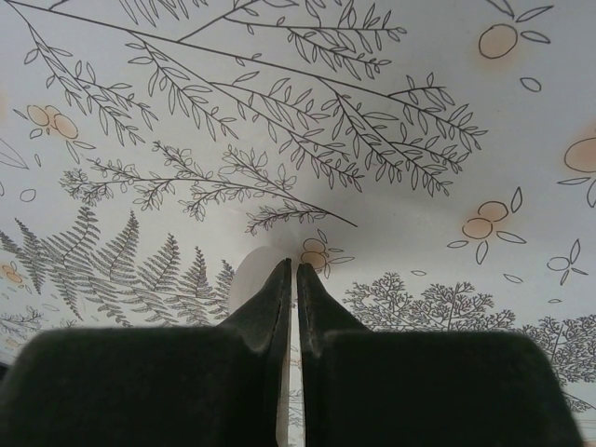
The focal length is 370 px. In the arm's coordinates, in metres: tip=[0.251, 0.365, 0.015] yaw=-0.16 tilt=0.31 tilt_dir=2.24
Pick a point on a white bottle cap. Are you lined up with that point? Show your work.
White bottle cap: at (242, 283)
Where the gripper would land: (297, 263)
Offset right in the picture ≈ -0.026 m
Offset up in the picture ≈ -0.017 m
Picture right, in the arm's axes = (cos(yaw), sin(yaw)) = (cos(-0.16), sin(-0.16)) = (0.987, -0.159)
Picture up, in the arm's axes = (-sin(yaw), cos(yaw)) = (0.159, 0.987)
Move = offset right · picture right + offset up · picture up = -0.026 · (0.987, -0.159) + (-0.017) · (0.159, 0.987) = (-0.028, -0.013) m
New position = tip + move = (0.251, 0.365) + (-0.028, -0.013) = (0.223, 0.352) m
Distance to move = √((-0.028)² + (-0.013)²) = 0.031 m
Lined up (within 0.02 m)? 0.031 ≥ 0.02, so no
